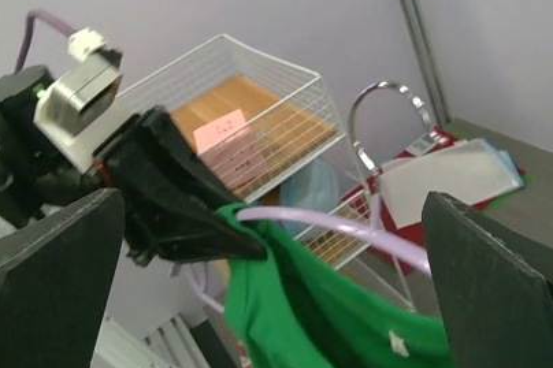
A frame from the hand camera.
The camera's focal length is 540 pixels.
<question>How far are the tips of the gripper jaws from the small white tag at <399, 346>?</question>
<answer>roughly 213 mm</answer>
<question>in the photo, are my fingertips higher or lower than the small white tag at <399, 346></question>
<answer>higher</answer>
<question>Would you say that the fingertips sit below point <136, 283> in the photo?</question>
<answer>no</answer>
